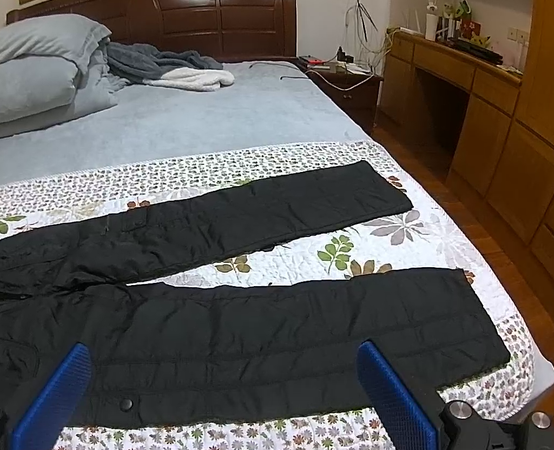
Question: what depth is the point at (321, 435) at
[1] 577 mm
[2] 329 mm
Answer: [2]

Question: what depth is the point at (154, 120) at
[1] 544 mm
[2] 282 mm
[3] 2019 mm
[4] 1048 mm
Answer: [4]

Question: what depth is the point at (447, 55) at
[1] 726 mm
[2] 1535 mm
Answer: [2]

Question: what depth is the point at (199, 270) at
[1] 906 mm
[2] 526 mm
[3] 2694 mm
[4] 1562 mm
Answer: [2]

Question: what depth is the point at (369, 180) at
[1] 2952 mm
[2] 753 mm
[3] 380 mm
[4] 1490 mm
Answer: [2]

Question: what depth is the point at (460, 222) at
[1] 947 mm
[2] 1496 mm
Answer: [2]

